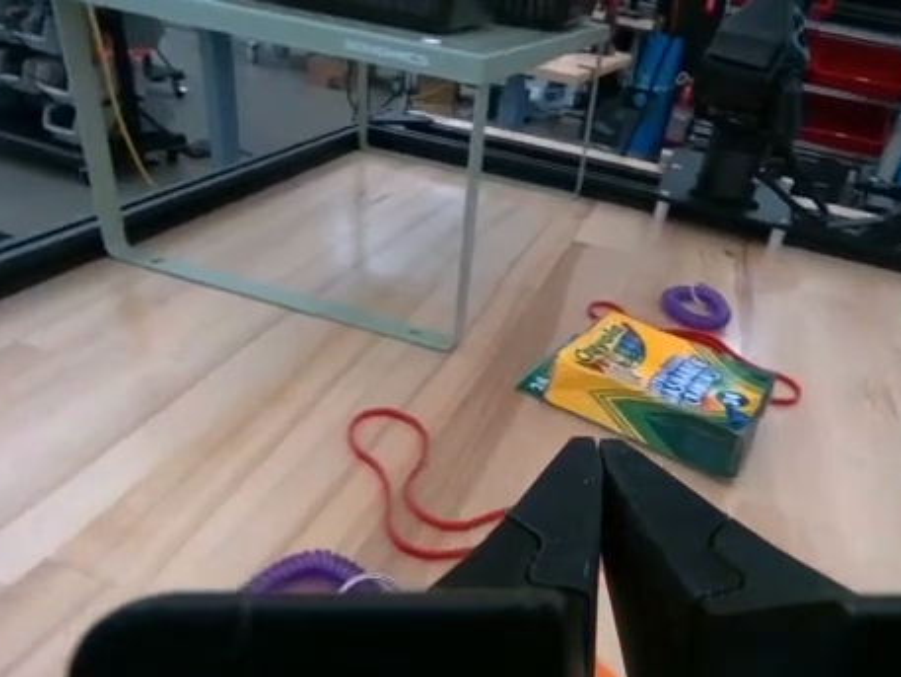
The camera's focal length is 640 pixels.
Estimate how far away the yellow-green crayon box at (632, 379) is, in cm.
30.3
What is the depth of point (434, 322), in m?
0.379
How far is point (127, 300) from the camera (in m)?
0.349
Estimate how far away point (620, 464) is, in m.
0.092
